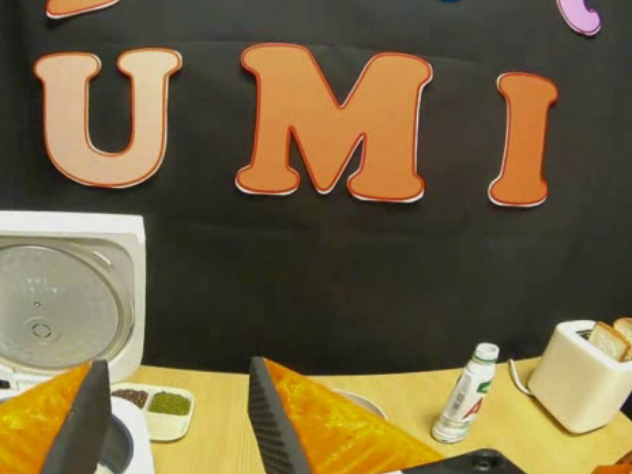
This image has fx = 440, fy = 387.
What distance is point <154, 179> from the camera at? Give it in inches. Number only. Answer: 31.7
Is it more than 20 inches from the camera to point <221, 158>? Answer: yes
Point <105, 56>: less than 50 inches from camera? Answer: yes
